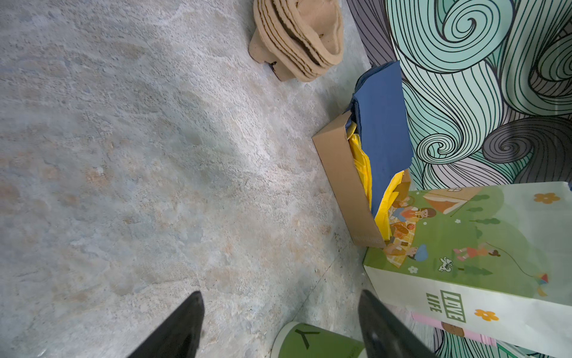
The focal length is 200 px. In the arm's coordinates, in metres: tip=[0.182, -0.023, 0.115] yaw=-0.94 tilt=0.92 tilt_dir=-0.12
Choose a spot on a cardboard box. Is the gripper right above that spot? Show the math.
Cardboard box: at (330, 142)
Spot straight below the gripper: (193, 262)
Error right in the image: about 0.177 m
Error up in the image: about 0.137 m
Image right, in the arm's axes = (cos(yaw), sin(yaw)) = (cos(-0.94), sin(-0.94)) = (0.590, -0.808)
Image up, in the arm's axes = (-sin(yaw), cos(yaw)) = (0.808, 0.590)
Move = error right * image right + error up * image up = 0.177 * (0.590, -0.808) + 0.137 * (0.808, 0.590) = (0.215, -0.062) m
Target = tip + move = (0.182, -0.023) + (0.215, -0.062) = (0.397, -0.085) m
Distance to move = sqrt(0.215^2 + (-0.062)^2) = 0.224 m
Lined up (within 0.02 m)? 0.224 >= 0.02, so no
